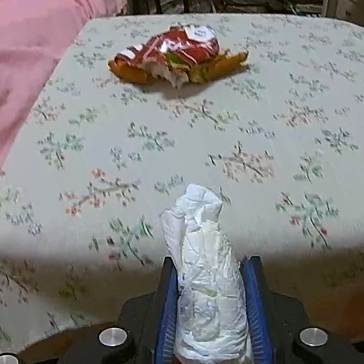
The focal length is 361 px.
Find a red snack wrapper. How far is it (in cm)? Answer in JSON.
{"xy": [180, 55], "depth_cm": 34.4}
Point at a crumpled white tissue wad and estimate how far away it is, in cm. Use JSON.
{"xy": [206, 284], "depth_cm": 10.5}
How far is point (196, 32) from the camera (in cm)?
40.9
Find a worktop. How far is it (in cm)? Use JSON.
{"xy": [329, 160], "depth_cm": 28.9}
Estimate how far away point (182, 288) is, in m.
0.106
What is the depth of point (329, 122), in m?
0.336
